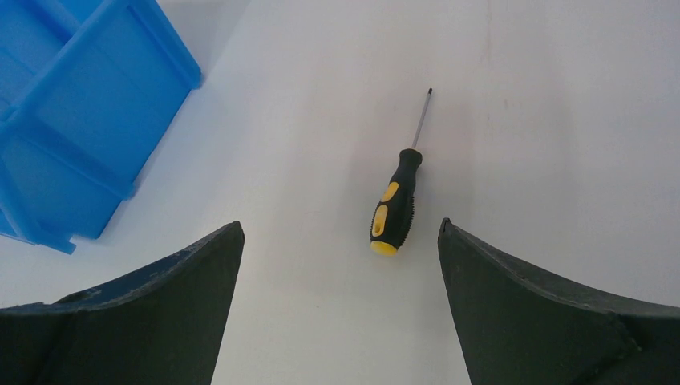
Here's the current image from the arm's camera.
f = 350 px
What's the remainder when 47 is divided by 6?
The remainder is 5, since 6 times 7 is 42.
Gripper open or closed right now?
Open.
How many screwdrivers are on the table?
Just one.
which one is more distant point <241, 176> or the screwdriver seen at <393, 204>
point <241, 176>
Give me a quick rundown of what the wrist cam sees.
A screwdriver with a black and yellow handle lies on a plain, light-coloured surface. Part of a blue plastic bin shows at the top left. Two dark gripper fingers come in from the bottom corners.
dist the screwdriver seen at <393, 204> to point <241, 176>? Give it in metres. A rough figure will do. Digits only.
0.14
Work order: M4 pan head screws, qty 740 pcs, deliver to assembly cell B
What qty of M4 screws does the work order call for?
740 pcs
